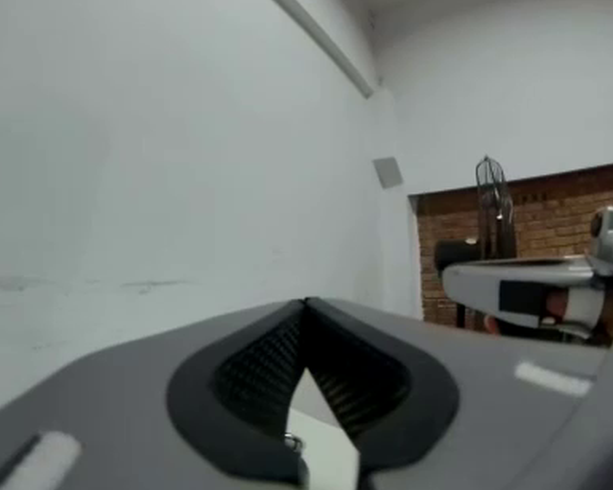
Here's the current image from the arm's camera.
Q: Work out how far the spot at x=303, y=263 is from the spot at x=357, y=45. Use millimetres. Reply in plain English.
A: Straight-line distance, the spot at x=303, y=263 to the spot at x=357, y=45: 1424 millimetres.
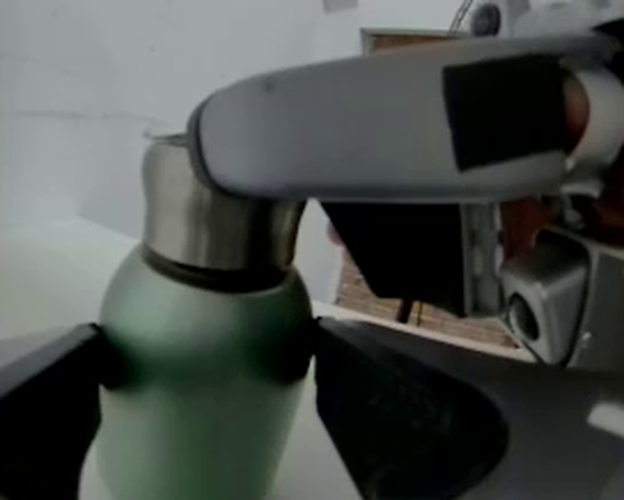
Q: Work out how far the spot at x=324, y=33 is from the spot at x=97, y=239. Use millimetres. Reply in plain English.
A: Straight-line distance, the spot at x=324, y=33 to the spot at x=97, y=239: 1341 millimetres.
